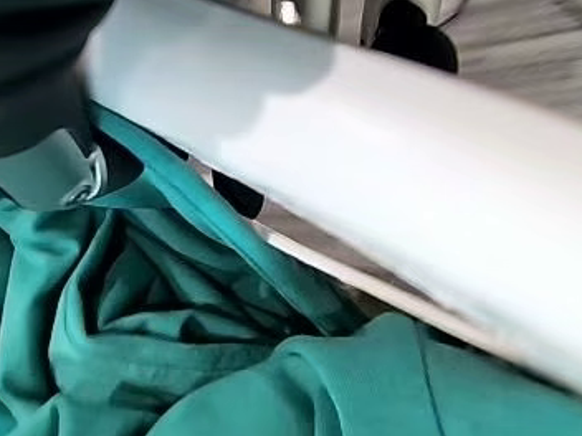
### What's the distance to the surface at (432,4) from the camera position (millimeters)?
The depth of the surface at (432,4) is 124 millimeters.

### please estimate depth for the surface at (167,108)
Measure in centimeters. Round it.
The camera is separated from the surface at (167,108) by 8 centimeters.

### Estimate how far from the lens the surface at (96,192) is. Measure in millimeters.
The surface at (96,192) has a depth from the camera of 106 millimeters.

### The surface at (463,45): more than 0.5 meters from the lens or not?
yep

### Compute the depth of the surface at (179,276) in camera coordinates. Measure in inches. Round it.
Measured from the camera, the surface at (179,276) is 6 inches away.

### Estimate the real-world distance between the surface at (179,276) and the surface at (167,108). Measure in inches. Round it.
A string stretched from the surface at (179,276) to the surface at (167,108) would measure 3 inches.

